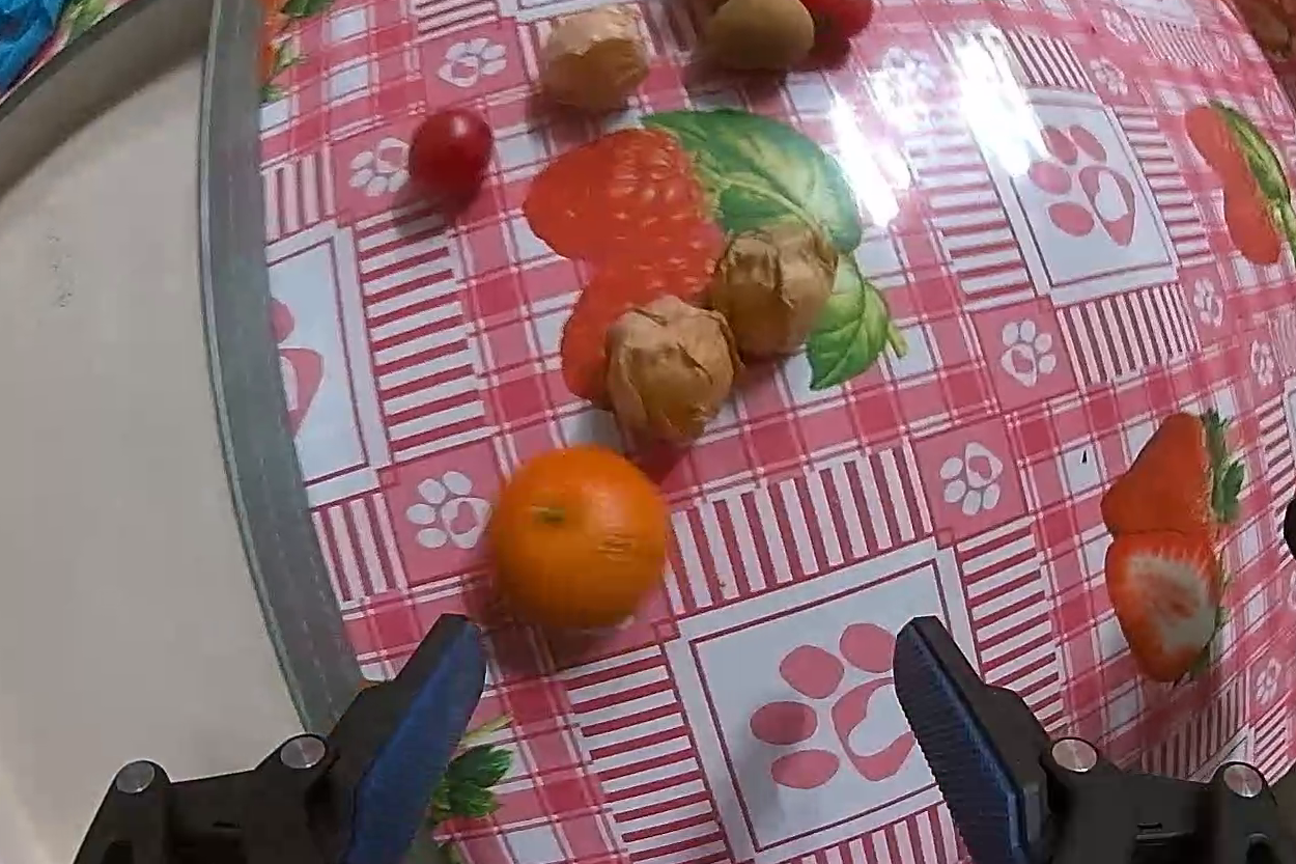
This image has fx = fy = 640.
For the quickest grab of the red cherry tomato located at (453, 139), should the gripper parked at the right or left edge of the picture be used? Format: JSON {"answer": "left"}
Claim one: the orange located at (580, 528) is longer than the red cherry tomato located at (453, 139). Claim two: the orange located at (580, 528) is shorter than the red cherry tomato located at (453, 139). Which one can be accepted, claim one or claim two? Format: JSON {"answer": "claim one"}
